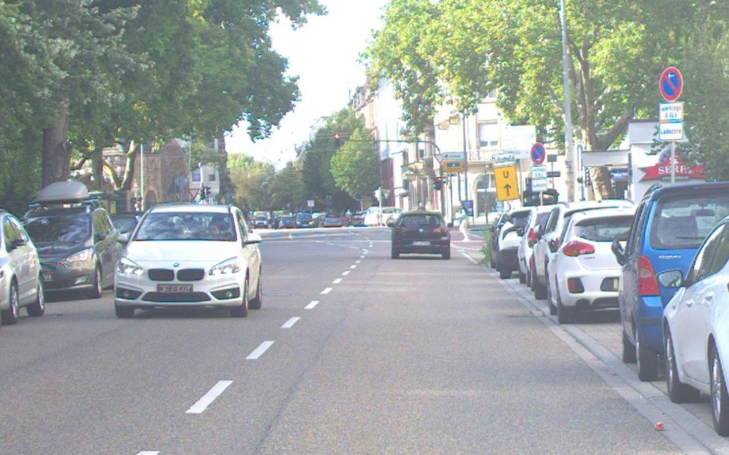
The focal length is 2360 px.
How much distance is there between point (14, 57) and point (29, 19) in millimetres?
779

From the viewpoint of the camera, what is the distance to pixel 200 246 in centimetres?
3262

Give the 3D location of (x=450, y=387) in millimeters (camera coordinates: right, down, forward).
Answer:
(734, 1344, 19971)

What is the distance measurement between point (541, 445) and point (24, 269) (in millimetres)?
17898

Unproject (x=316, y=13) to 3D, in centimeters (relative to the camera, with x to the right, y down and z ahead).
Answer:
(-133, -595, 6617)

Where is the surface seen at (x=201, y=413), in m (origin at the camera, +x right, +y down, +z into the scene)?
(-1.20, 1.36, 17.43)

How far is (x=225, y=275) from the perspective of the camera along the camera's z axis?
3223 cm

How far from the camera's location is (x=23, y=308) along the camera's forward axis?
30.3 meters

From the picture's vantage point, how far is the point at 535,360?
23.1 m

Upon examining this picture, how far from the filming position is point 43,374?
69.6 ft

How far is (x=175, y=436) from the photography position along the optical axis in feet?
51.7

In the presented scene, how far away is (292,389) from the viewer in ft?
64.6

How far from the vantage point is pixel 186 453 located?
579 inches

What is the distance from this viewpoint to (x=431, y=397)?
18891 millimetres
